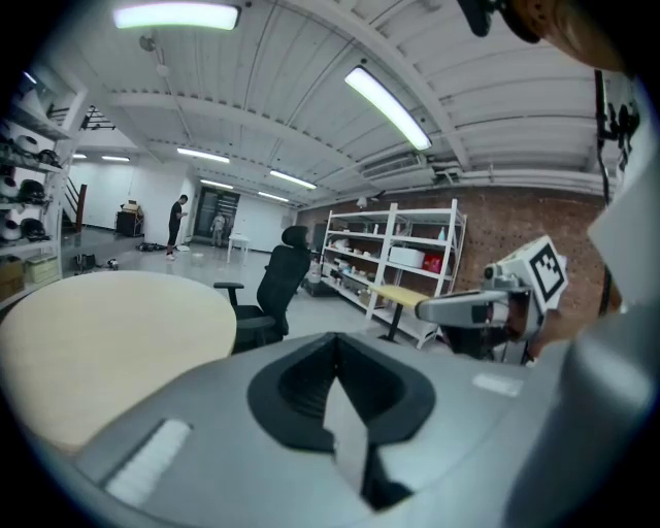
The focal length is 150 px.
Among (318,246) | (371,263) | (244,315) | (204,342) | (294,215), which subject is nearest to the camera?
(204,342)

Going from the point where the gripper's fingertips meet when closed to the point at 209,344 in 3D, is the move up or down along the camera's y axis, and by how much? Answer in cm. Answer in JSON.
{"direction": "down", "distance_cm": 20.8}

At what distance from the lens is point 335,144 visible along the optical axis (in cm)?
237.3

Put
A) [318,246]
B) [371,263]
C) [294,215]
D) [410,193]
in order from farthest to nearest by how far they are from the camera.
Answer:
[294,215] > [318,246] > [371,263] > [410,193]

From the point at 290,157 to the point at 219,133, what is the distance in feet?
5.141

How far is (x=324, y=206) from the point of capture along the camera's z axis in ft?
17.059

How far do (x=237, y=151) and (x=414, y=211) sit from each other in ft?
12.693

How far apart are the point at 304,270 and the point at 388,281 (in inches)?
90.83

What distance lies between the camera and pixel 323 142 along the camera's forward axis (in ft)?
7.727

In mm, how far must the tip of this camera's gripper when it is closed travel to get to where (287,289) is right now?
929

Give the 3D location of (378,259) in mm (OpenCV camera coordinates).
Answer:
(826, 53, 2545)

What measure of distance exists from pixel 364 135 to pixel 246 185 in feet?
14.785

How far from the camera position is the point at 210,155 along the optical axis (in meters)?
2.308

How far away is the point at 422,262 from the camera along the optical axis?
207.7 cm

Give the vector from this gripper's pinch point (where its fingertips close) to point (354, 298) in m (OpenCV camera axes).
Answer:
(0.445, 0.736, 2.703)

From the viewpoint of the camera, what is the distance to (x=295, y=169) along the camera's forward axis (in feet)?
12.053

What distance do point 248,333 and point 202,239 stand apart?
619.8 cm

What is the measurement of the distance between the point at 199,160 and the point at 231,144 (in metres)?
1.669

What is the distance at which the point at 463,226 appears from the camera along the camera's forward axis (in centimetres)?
180.7

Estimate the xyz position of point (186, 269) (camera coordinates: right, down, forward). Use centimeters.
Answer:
(-293.6, 27.7, 250.5)

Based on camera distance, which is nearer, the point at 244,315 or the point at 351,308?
the point at 244,315

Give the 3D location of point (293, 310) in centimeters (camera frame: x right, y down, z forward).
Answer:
(-54.1, 81.3, 219.9)

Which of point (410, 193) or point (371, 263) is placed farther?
point (371, 263)

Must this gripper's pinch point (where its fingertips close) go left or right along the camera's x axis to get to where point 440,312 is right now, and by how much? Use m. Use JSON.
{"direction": "right", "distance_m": 0.111}

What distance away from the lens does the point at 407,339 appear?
185.6 centimetres

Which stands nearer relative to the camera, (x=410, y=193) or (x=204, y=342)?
(x=204, y=342)

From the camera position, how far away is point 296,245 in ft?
3.664
